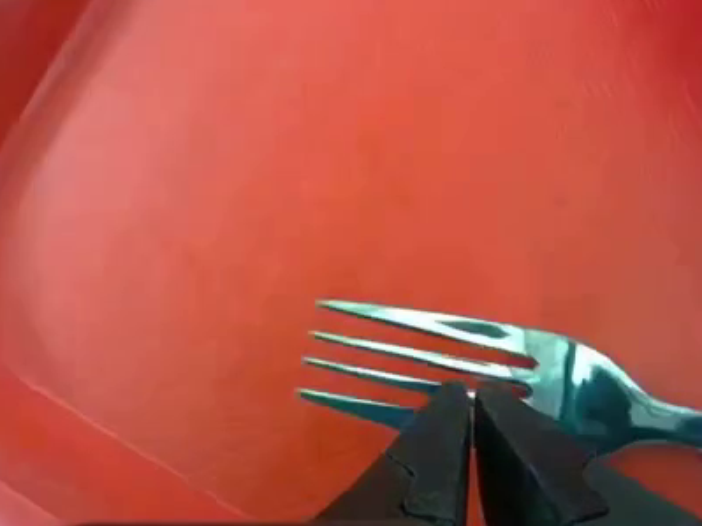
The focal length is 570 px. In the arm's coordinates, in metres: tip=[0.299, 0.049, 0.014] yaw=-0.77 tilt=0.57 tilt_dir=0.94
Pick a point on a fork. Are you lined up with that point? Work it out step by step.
Fork: at (625, 407)
Going straight down, the gripper lands at: (472, 410)
Gap right in the image ≈ 0.034 m
Gap up in the image ≈ 0.001 m
Image right, in the arm's axes = (cos(yaw), sin(yaw)) = (cos(-0.77), sin(-0.77)) = (0.718, -0.696)
Image up, in the arm's axes = (-sin(yaw), cos(yaw)) = (0.696, 0.718)
Move = gap right × image right + gap up × image up = 0.034 × (0.718, -0.696) + 0.001 × (0.696, 0.718) = (0.025, -0.023) m
New position = tip + move = (0.299, 0.049) + (0.025, -0.023) = (0.324, 0.026) m
Distance to move = √(0.025² + (-0.023)²) = 0.034 m
Lined up (within 0.02 m)? 0.034 ≥ 0.02, so no
